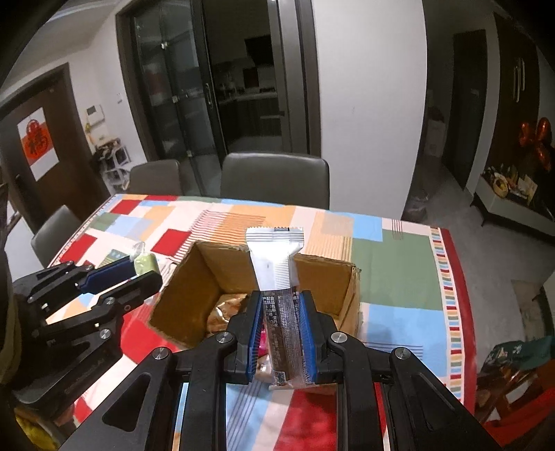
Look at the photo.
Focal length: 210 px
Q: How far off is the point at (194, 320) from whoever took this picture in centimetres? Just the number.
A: 30.9
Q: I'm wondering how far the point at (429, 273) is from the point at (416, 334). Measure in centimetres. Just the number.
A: 15.4
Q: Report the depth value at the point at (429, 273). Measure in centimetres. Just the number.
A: 38.7
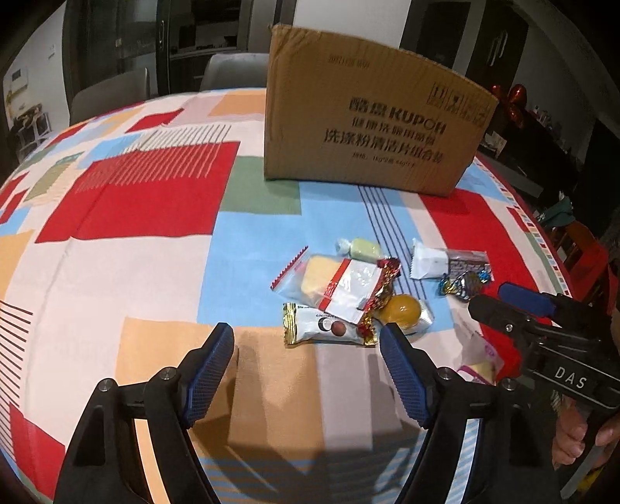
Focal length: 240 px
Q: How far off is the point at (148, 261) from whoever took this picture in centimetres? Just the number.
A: 15.2
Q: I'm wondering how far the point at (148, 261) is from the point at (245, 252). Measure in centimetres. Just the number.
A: 7.8
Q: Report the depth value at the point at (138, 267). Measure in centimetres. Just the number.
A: 14.8
